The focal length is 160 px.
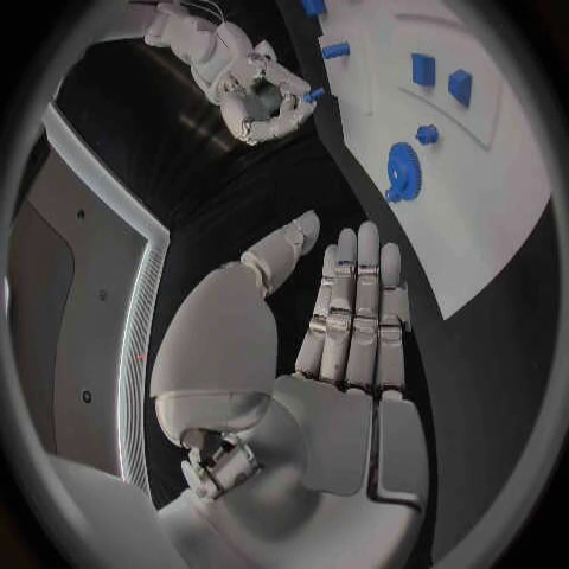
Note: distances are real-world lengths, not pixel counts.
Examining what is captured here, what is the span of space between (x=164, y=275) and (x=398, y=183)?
5.656 ft

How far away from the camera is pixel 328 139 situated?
0.453 metres

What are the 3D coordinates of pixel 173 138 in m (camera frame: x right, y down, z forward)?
(-0.839, -0.866, 0.829)

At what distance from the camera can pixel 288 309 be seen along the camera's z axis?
670 mm

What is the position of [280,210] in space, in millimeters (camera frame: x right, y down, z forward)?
(-37, -332, 874)

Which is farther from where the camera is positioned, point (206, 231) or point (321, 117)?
point (206, 231)

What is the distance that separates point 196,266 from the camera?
1.066m

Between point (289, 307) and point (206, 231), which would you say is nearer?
point (289, 307)

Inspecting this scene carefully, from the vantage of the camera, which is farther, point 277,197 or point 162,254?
point 162,254

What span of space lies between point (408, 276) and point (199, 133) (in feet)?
4.455

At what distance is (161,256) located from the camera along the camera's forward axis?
1351mm

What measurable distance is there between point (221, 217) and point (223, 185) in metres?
0.344

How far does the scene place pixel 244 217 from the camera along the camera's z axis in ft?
3.241

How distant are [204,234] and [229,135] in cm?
62.9

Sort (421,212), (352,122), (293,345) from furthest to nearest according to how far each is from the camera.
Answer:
(293,345), (352,122), (421,212)

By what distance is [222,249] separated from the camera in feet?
3.231

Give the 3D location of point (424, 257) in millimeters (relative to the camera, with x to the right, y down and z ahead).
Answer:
(181, -28, 165)

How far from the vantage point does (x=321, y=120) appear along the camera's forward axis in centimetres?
42.4

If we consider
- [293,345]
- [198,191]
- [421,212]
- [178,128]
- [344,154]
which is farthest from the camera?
[198,191]

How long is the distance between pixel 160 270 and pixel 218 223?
81.4 centimetres

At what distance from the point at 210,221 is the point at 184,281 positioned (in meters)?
0.432

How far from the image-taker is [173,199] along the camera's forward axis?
4.217 ft

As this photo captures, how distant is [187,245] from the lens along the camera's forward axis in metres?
1.222
